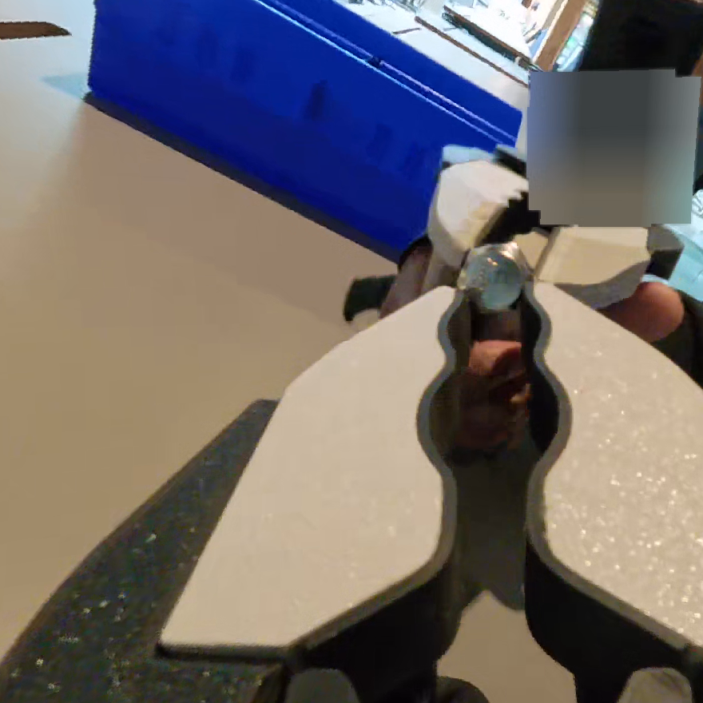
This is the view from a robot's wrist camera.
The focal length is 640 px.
Measured from the camera, the surface at <300, 163> is 44cm away.
From the camera's viewpoint, the farther of the surface at <623, 40> and the surface at <440, 589> is the surface at <623, 40>.
Looking at the surface at <169, 304> and the surface at <287, 665>, what sits nearer the lens is the surface at <287, 665>.
Of the two, the surface at <107, 142> and the surface at <575, 522>, the one nearest the camera is the surface at <575, 522>.
The surface at <169, 304> and the surface at <440, 589> sit about 25cm from each other.
The actual distance between the surface at <300, 163> and the surface at <575, 522> is close to 40cm.
